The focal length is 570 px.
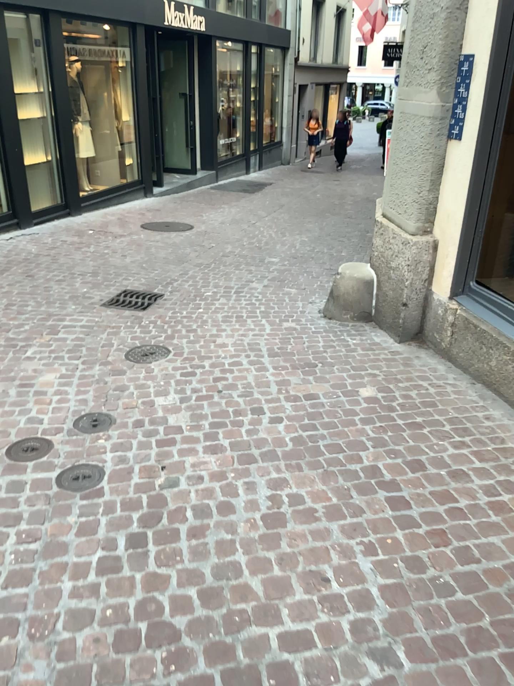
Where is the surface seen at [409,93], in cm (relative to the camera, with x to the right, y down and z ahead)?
(96, -151, 359)

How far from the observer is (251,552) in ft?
6.69

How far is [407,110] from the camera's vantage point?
11.9 feet

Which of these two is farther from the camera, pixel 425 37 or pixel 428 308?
pixel 428 308

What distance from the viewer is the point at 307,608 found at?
1.80m

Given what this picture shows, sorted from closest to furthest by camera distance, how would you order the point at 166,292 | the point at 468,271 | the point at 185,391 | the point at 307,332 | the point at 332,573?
the point at 332,573
the point at 185,391
the point at 468,271
the point at 307,332
the point at 166,292

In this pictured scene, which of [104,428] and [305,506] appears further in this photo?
[104,428]

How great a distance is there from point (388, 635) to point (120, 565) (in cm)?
91

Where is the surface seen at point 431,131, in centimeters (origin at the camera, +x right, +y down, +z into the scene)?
(105, -123, 346)

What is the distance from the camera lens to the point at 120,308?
458 centimetres

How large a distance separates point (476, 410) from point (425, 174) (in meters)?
1.51

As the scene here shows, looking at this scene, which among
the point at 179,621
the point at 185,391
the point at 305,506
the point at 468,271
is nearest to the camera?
the point at 179,621

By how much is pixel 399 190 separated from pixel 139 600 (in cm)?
303

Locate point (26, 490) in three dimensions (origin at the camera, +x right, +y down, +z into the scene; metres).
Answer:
(-0.95, 0.64, 2.37)

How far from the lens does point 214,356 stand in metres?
3.69

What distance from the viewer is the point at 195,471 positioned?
2.51 m

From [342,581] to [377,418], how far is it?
1154 millimetres

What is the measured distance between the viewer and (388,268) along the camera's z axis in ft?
13.2

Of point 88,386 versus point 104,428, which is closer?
point 104,428

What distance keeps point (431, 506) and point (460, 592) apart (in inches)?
17.0

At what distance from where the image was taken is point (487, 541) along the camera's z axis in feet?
6.82

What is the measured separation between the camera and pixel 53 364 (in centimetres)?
356

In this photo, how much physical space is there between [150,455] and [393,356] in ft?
5.80
